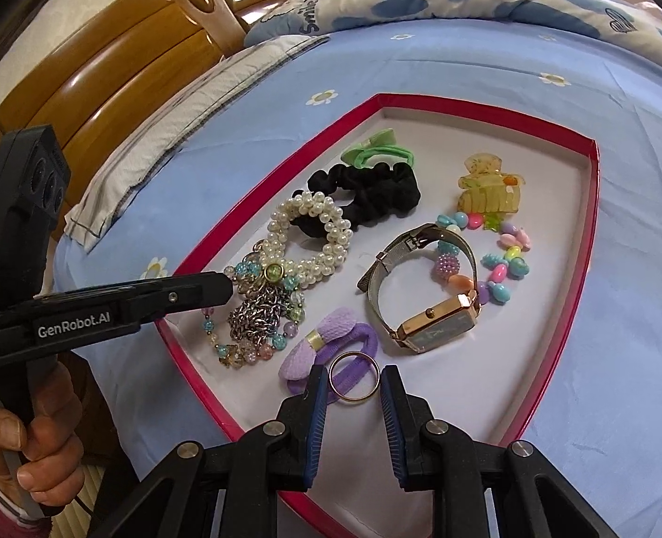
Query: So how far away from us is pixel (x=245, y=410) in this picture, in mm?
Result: 137 millimeters
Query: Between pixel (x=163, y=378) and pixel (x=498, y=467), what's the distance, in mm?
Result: 202 millimeters
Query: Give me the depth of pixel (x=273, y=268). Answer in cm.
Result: 16.7 centimeters
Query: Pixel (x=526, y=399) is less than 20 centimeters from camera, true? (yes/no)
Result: Yes
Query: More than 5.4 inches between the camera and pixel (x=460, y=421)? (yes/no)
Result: No
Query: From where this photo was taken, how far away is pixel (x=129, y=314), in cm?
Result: 10.4 centimeters
